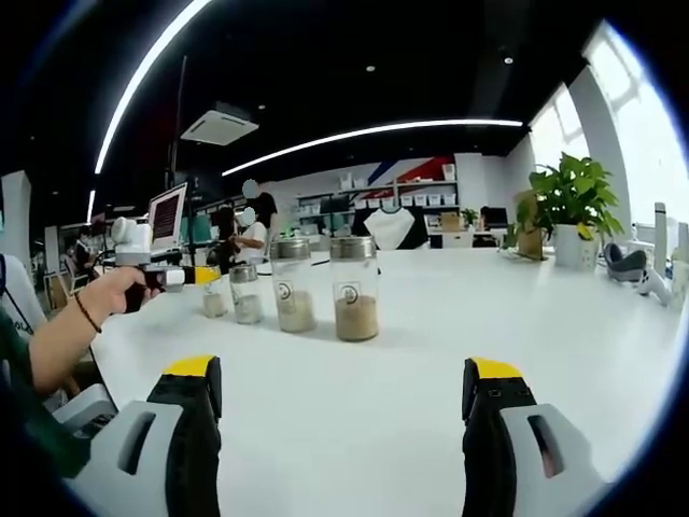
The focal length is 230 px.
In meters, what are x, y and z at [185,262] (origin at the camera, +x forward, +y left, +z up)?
(1.729, 1.408, -0.028)

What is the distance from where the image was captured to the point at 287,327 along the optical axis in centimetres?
29.2

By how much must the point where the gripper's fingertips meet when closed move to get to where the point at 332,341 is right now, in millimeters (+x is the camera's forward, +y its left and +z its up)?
(137, 23, -45)

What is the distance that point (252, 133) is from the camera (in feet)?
10.338

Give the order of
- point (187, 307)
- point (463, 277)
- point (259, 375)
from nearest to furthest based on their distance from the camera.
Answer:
point (259, 375) < point (187, 307) < point (463, 277)

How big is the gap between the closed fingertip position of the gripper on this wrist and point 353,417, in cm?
6.1

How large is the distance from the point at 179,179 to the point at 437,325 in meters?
4.404

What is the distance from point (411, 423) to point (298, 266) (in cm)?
21.6

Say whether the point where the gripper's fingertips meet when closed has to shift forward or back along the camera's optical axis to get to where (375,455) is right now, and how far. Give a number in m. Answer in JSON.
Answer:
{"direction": "back", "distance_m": 0.027}

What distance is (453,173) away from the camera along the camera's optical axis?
4.152 meters

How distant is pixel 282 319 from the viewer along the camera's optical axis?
29.4 cm

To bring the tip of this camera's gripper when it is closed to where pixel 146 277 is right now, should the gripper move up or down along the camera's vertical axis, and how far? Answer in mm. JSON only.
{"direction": "up", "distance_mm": 29}

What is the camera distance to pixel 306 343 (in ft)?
0.869

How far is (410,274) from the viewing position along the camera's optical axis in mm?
591

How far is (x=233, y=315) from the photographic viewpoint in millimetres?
365

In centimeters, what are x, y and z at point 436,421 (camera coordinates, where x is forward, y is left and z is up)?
(12.0, -6.6, -11.3)

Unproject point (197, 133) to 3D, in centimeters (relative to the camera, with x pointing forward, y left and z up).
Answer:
(243.8, 206.3, 180.9)

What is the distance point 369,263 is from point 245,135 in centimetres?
388.4

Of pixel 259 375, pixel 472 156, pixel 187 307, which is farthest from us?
pixel 472 156

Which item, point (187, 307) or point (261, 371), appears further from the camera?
point (187, 307)

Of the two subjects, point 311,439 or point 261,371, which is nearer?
point 311,439

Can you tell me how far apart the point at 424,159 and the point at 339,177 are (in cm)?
196.6

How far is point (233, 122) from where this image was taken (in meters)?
2.445

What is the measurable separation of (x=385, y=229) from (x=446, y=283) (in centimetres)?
93.7

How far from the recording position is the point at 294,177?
5199 millimetres

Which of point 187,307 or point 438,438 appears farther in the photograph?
point 187,307

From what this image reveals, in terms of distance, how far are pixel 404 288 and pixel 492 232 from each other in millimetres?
2571
